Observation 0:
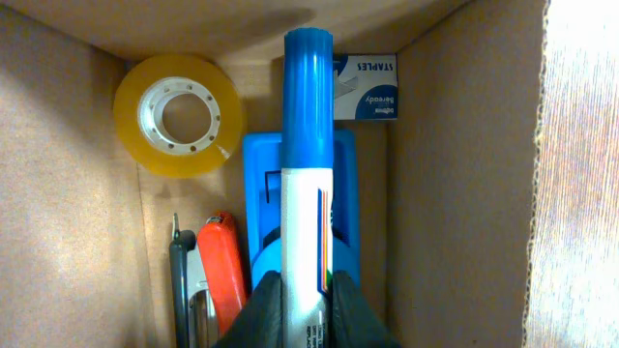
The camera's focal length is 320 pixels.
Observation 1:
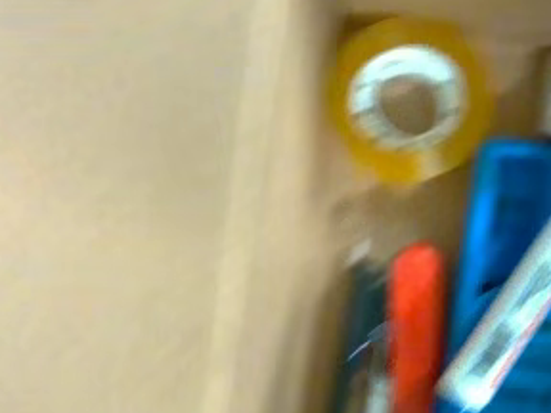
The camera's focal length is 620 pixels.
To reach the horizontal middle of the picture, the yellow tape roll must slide left.
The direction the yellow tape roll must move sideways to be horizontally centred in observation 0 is right.
